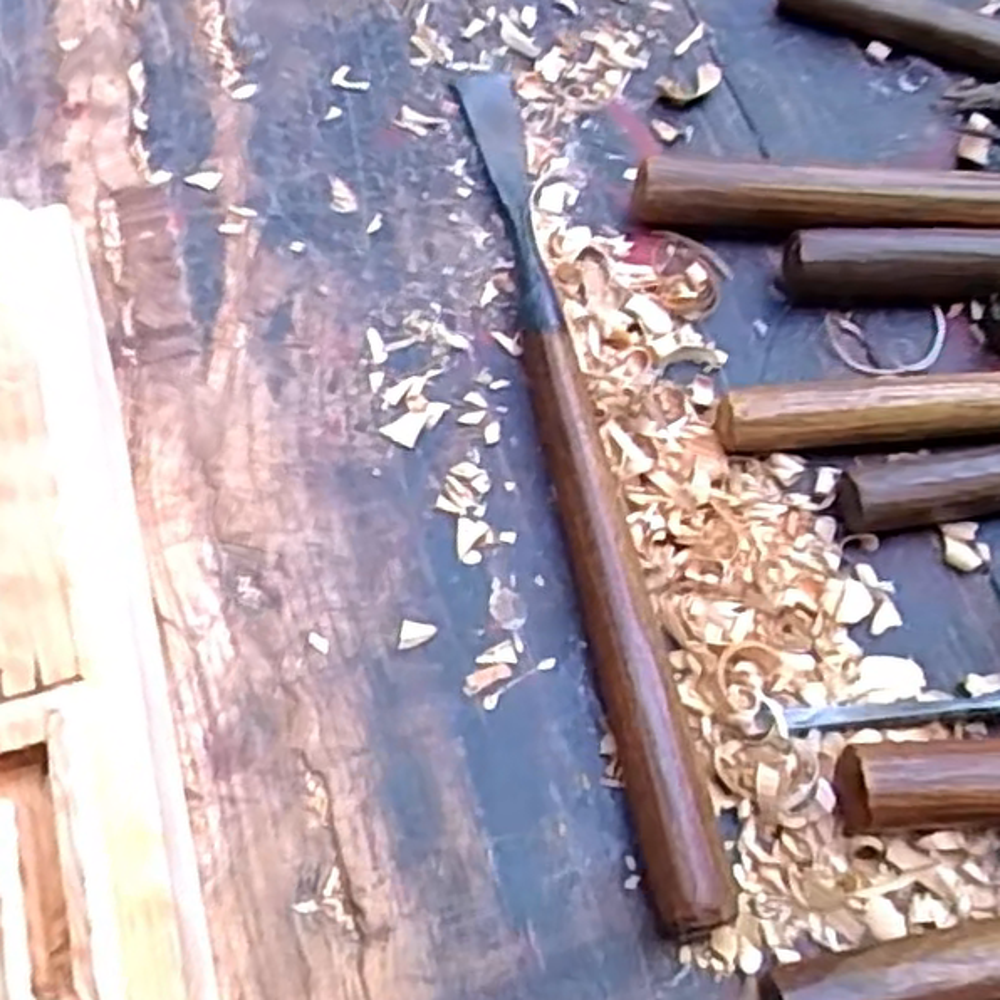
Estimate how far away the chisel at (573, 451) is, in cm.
27.8
